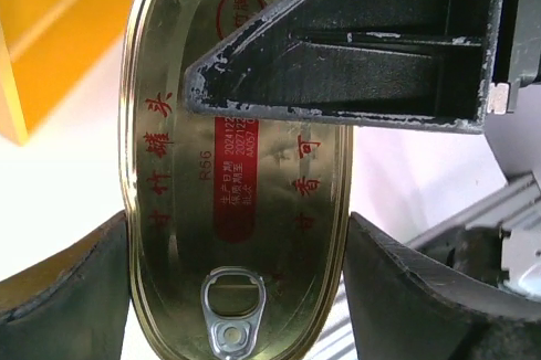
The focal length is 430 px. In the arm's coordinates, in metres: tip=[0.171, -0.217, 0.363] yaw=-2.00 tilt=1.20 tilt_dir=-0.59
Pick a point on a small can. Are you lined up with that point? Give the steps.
Small can: pixel (236, 201)
Where the gripper would land if lowered vertically: (239, 223)
Offset right in the image ≈ -0.005 m
Offset up in the image ≈ 0.006 m
Image right, in the arm's axes = (cos(yaw), sin(yaw)) = (cos(-2.00), sin(-2.00)) = (-0.416, -0.909)
Image up, in the arm's axes = (-sin(yaw), cos(yaw)) = (0.909, -0.416)
Move = offset right × image right + offset up × image up = -0.005 × (-0.416, -0.909) + 0.006 × (0.909, -0.416) = (0.008, 0.002) m
Target = tip + move = (0.171, -0.217) + (0.008, 0.002) = (0.179, -0.215) m
Length of the move = √(0.008² + 0.002²) = 0.008 m
Lined up (within 0.02 m)? 0.008 < 0.02, so yes
